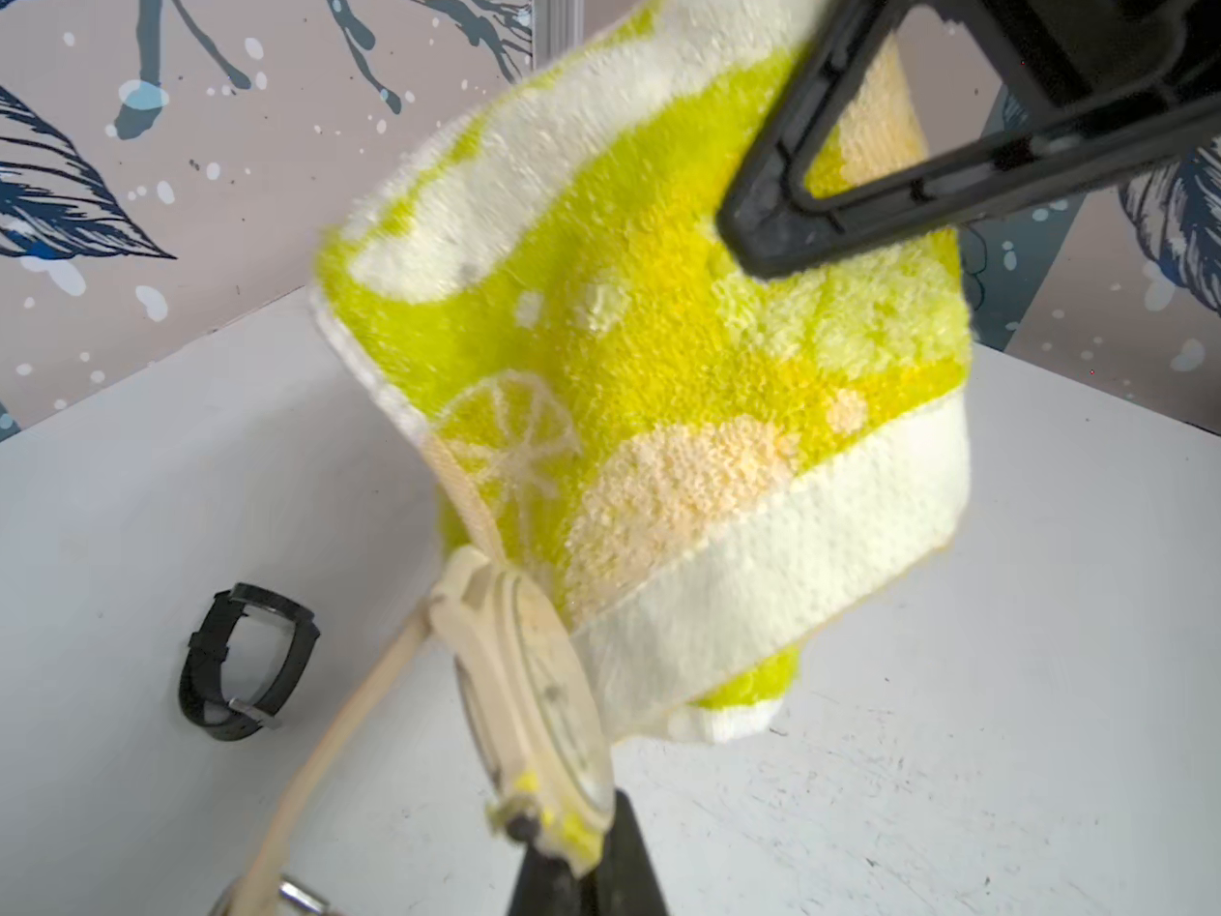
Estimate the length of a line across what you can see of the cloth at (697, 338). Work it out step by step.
Actual size ≈ 11.1 cm
Edge pixels: (533, 78), (861, 597)
Size in the image = √((861 − 533)² + (597 − 78)²) = 614 px
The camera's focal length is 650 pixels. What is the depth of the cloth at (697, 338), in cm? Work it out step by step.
Depth = focal length × actual size ÷ size in the image = 650 × 11.1 ÷ 614 = 11.8 cm
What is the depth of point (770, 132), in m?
0.12
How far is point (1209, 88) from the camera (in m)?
0.09
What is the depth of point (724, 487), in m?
0.10
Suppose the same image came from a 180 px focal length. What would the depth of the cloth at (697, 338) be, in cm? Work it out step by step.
Depth = focal length × actual size ÷ size in the image = 180 × 11.1 ÷ 614 = 3.3 cm
